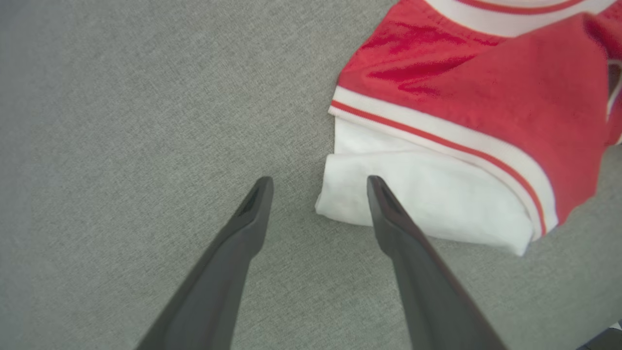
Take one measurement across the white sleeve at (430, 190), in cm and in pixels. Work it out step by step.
Actual size ≈ 10.4 cm
Edge pixels: (325, 166), (526, 212)
Apparent size = √((526 − 325)² + (212 − 166)²) = 206 px
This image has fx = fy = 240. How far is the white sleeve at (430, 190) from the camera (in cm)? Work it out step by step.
Distance from the camera = focal length × actual size / apparent size = 240 × 10.4 / 206 = 12.1 cm
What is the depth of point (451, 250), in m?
0.146
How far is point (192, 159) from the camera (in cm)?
15.2
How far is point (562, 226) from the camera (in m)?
0.143
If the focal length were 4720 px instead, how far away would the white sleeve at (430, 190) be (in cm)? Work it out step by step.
Distance from the camera = focal length × actual size / apparent size = 4720 × 10.4 / 206 = 238.3 cm
